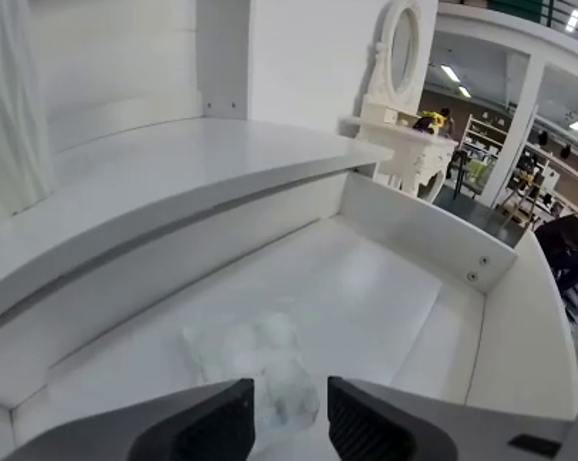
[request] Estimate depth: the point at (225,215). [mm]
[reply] 215 millimeters
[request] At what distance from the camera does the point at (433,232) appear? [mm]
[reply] 283 millimeters
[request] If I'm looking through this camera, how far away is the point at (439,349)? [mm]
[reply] 165 millimeters
